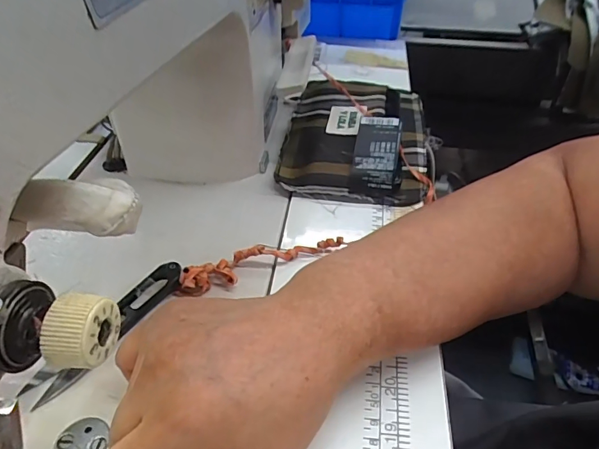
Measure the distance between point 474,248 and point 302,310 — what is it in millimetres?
110

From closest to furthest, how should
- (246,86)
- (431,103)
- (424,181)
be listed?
(246,86), (424,181), (431,103)

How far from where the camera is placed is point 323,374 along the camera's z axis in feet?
0.667

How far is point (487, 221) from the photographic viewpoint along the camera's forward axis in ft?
0.877

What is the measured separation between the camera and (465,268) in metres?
0.246

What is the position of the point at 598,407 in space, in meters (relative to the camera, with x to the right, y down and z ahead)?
(0.249, 0.152, 0.358)

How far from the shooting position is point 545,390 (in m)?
1.017

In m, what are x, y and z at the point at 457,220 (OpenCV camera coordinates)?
(0.096, -0.003, 0.267)

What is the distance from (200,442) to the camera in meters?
0.176

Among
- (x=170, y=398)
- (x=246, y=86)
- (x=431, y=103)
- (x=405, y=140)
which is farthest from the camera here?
(x=431, y=103)

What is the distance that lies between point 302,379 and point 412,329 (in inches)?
2.53

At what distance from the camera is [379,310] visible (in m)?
0.221

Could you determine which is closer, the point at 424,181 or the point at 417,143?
the point at 424,181

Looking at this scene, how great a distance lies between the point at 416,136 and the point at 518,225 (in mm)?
174

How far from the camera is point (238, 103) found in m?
0.342

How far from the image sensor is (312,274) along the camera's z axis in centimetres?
23.7

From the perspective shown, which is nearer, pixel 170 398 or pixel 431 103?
pixel 170 398

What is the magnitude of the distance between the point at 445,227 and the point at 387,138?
0.135 metres

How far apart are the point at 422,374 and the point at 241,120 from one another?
0.227m

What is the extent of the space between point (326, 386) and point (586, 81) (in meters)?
0.588

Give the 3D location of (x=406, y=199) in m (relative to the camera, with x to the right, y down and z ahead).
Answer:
(0.086, -0.020, 0.354)

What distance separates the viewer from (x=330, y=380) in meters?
0.206
